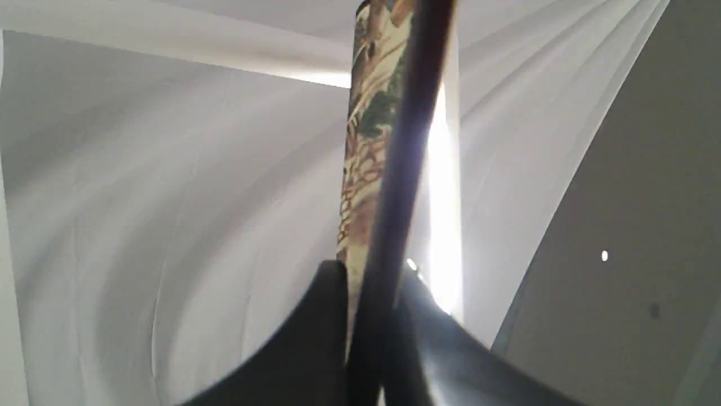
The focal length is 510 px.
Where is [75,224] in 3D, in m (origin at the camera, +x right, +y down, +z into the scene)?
(-0.737, 0.133, 1.350)

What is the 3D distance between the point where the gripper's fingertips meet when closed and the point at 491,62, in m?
1.171

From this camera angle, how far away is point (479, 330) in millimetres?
1568

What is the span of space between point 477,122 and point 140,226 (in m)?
0.925

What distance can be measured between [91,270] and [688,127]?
3017mm

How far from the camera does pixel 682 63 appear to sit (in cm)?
273.4

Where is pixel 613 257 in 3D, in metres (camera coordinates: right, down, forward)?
(1.620, 0.524, 3.197)

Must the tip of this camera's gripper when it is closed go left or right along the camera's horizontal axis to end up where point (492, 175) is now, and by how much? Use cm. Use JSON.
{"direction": "right", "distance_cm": 36.3}

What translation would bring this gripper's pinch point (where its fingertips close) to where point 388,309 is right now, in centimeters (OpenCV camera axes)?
(0.4, -0.5, -3.0)

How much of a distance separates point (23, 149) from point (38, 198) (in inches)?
5.33

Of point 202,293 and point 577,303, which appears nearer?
point 202,293

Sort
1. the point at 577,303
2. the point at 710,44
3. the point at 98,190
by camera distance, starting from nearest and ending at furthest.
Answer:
the point at 98,190, the point at 710,44, the point at 577,303

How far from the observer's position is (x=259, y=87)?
1.253 meters

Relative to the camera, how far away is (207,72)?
3.991ft

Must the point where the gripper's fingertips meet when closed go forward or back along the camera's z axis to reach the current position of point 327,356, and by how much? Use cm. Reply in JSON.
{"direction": "back", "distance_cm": 4.6}

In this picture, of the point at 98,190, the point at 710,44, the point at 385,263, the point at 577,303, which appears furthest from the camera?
the point at 577,303

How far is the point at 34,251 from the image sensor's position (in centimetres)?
136.4

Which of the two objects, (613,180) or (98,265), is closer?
(98,265)

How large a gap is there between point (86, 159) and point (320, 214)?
0.609 meters

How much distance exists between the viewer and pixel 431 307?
0.091m

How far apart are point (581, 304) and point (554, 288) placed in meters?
0.200

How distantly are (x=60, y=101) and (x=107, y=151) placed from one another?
15.5 centimetres

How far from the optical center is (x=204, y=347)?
147.8 cm

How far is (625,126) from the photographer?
9.620ft

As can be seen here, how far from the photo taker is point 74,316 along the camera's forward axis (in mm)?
1453

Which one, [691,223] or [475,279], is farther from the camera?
[691,223]

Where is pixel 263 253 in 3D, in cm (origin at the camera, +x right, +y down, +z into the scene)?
(-25.3, 22.2, 141.3)
